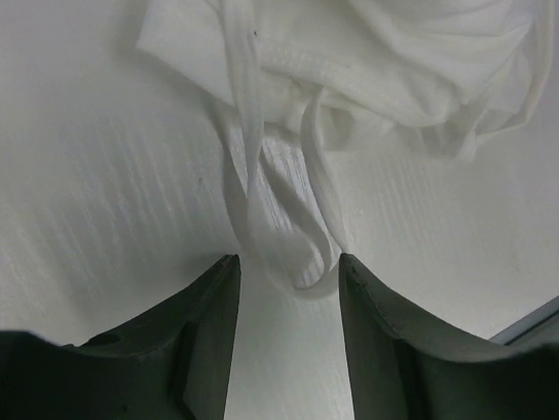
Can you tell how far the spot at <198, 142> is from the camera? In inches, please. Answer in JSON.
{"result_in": 5.4}
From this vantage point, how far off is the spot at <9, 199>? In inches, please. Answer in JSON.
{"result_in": 4.9}
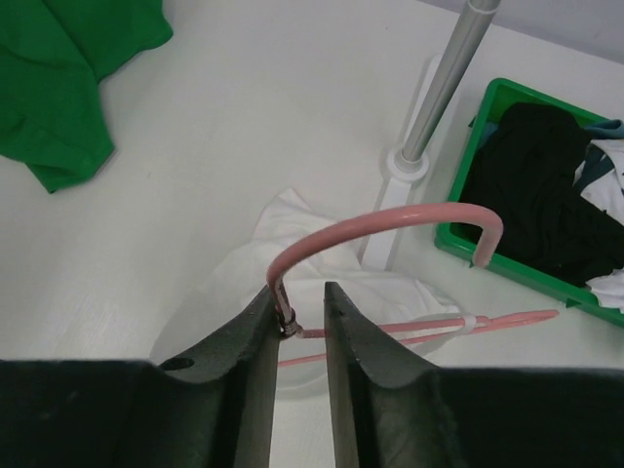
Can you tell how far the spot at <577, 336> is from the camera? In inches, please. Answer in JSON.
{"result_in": 18.0}
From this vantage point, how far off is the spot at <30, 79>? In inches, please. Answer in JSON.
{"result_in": 18.5}
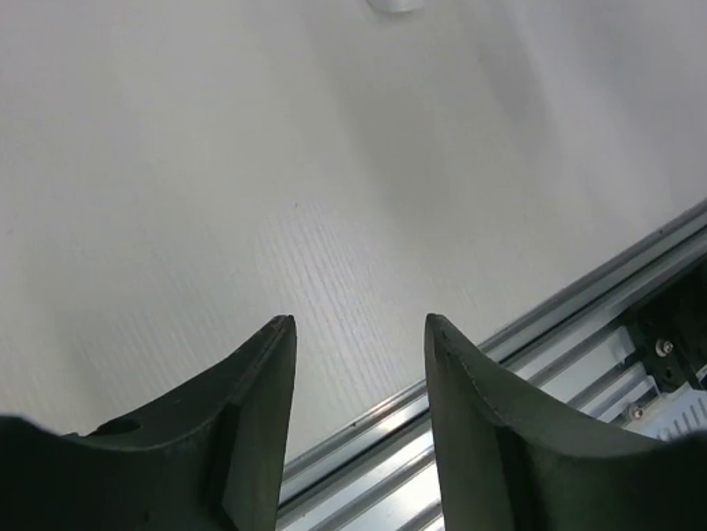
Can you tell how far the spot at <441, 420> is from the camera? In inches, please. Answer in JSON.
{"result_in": 4.8}
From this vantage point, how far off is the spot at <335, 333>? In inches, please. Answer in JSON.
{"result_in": 12.1}
